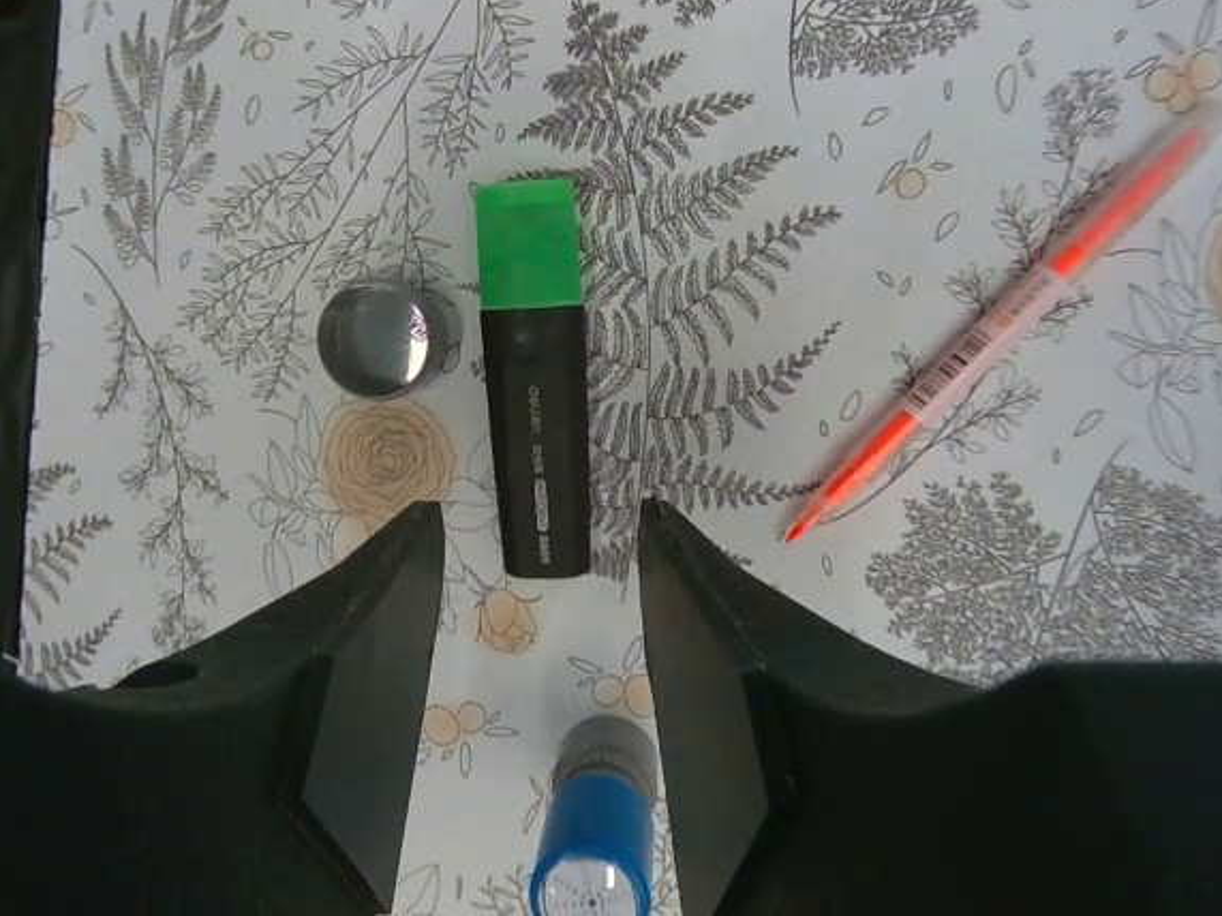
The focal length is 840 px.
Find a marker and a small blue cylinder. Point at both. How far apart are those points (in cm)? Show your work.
Marker: at (1047, 283), depth ≈ 20.4 cm
Small blue cylinder: at (600, 810), depth ≈ 20.0 cm
Offset across the image ≈ 16.7 cm
Depth offset = 20.4 - 20.0 = 0.4 cm
Straight-line distance = √(offset across the image² + depth offset²) = √(16.7² + 0.4²) = 16.7 cm
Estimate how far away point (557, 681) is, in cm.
24.3
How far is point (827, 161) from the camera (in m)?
0.22
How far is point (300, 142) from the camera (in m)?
0.24
